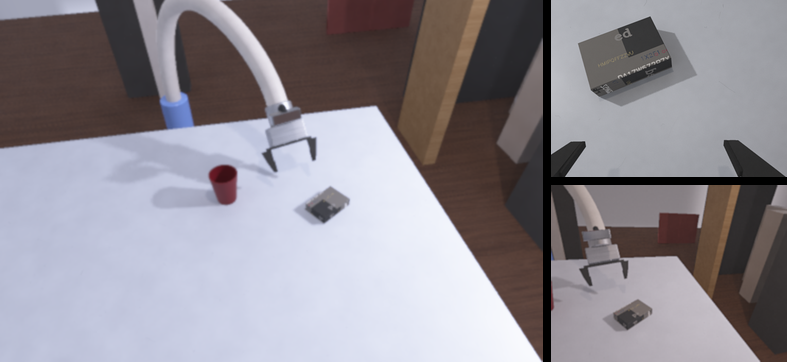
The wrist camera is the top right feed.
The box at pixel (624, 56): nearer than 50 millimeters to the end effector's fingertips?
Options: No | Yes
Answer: No
